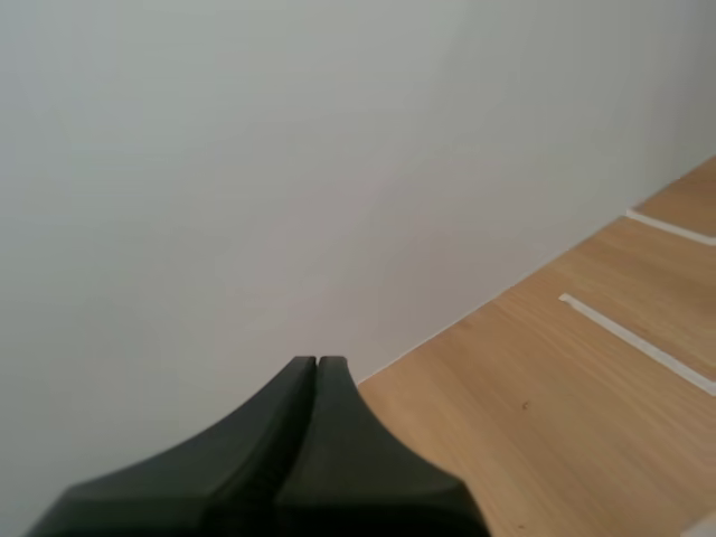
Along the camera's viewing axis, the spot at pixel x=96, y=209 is 0.345 m out.
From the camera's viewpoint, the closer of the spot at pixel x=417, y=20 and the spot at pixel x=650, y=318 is the spot at pixel x=417, y=20.
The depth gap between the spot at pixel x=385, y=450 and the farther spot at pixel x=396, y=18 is 0.299 m.
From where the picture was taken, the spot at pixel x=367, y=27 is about 0.362 m away.
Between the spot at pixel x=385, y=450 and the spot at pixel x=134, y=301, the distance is 0.382 m.
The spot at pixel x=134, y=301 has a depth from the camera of 0.388 m.
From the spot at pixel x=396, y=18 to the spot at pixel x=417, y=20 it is 0.021 m.
